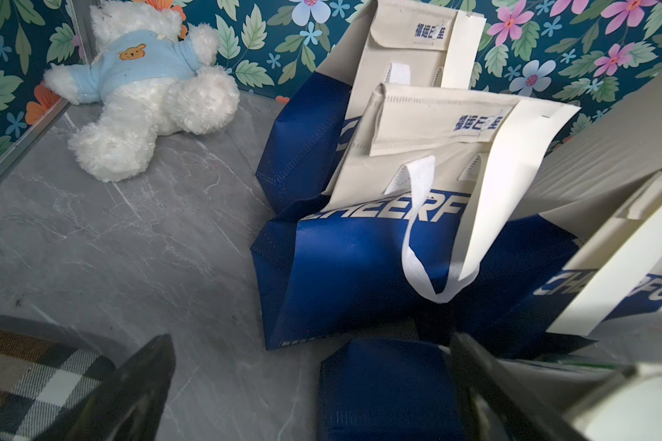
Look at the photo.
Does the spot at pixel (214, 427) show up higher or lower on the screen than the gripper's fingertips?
Lower.
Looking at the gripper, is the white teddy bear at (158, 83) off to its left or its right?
Left.
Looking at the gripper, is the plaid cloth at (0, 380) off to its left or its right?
Left.
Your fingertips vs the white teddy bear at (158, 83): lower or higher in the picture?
Lower.
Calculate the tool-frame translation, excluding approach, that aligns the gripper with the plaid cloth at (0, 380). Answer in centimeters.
21.4cm to the left, then 10.7cm down.
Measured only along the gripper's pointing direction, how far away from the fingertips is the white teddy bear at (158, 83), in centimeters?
32.5cm.
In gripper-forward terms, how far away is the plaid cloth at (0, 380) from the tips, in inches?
2.2in.
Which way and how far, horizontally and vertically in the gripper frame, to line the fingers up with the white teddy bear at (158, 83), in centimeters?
20.3cm to the left, then 3.5cm up.
